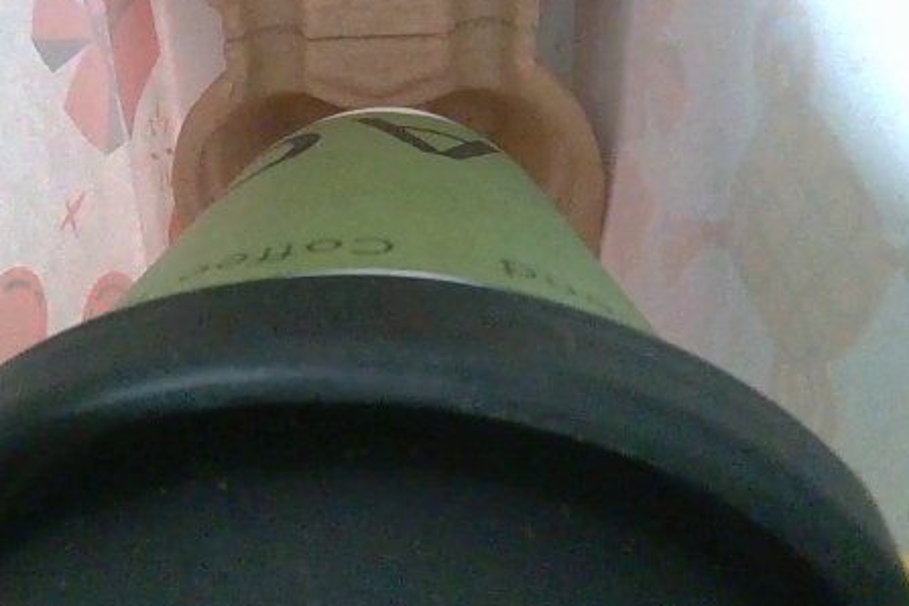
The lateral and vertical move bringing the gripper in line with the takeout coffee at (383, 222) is 0.2 centimetres right and 4.2 centimetres up.
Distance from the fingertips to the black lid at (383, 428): 4.7 centimetres.
